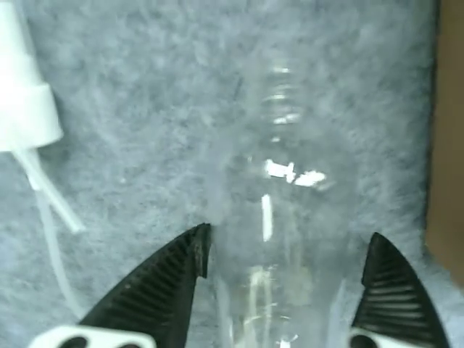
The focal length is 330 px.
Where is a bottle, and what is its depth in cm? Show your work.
Pixel: (283, 180)
Edges: (208, 201), (354, 201)
Span in the image = 354 - 208 = 146 px
Real span ≈ 5.3 cm
Depth = focal length · real span / span in the image = 330 · 5.3 / 146 = 12.0 cm
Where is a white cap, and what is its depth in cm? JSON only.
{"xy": [27, 108], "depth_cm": 9.3}
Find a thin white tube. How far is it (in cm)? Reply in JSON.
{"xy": [44, 206], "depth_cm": 12.5}
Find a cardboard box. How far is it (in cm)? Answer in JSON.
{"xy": [445, 214], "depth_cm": 10.4}
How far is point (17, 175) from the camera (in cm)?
12.0
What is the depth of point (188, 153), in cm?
11.3
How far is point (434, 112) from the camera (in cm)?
10.3
